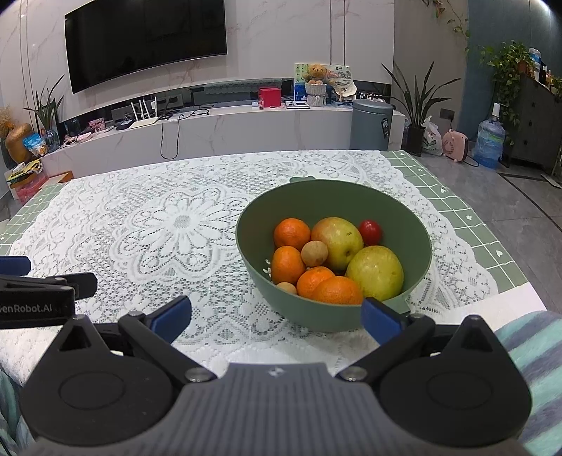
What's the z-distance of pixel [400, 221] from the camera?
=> 0.28 m
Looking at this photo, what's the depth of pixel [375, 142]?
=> 1.42 m
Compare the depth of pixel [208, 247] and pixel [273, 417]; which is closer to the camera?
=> pixel [273, 417]
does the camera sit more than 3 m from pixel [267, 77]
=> nope
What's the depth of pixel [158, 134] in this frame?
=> 1.49 m
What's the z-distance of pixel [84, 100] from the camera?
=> 1.42 m
